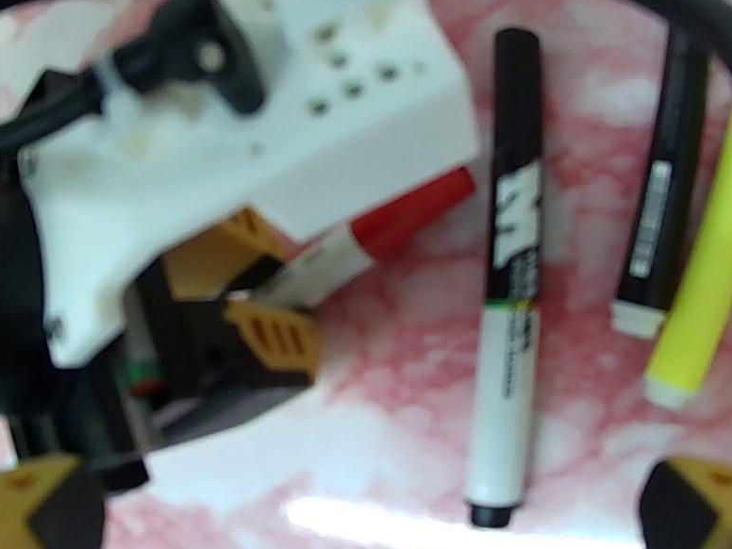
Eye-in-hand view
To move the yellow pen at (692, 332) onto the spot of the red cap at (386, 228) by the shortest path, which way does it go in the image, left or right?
Left.
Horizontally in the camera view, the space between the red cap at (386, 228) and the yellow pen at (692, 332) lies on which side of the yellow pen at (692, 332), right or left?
Left.
